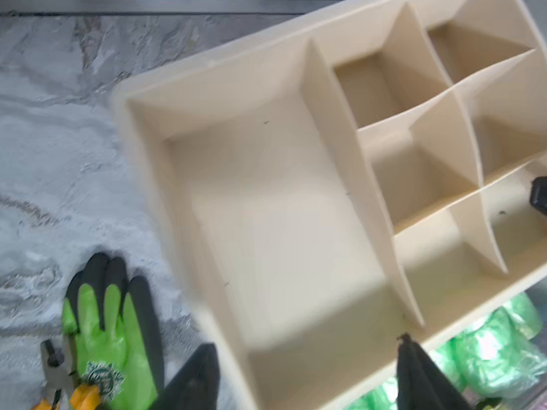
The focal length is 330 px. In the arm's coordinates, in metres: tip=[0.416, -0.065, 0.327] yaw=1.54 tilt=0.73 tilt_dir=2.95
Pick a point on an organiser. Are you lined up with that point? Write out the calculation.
Organiser: pixel (280, 211)
Spot straight below the gripper: (289, 319)
Gap right in the picture ~ -0.006 m
Gap up in the picture ~ 0.052 m
Picture right, in the arm's axes = (cos(yaw), sin(yaw)) = (cos(1.54), sin(1.54)) = (0.031, 1.000)
Picture up, in the arm's axes = (-sin(yaw), cos(yaw)) = (-1.000, 0.031)
Move = gap right * picture right + gap up * picture up = -0.006 * (0.031, 1.000) + 0.052 * (-1.000, 0.031) = (-0.052, -0.004) m
New position = tip + move = (0.416, -0.065) + (-0.052, -0.004) = (0.364, -0.069) m
Distance to move = sqrt((-0.052)**2 + (-0.004)**2) = 0.052 m
Lined up (within 0.02 m)? 0.052 >= 0.02, so no
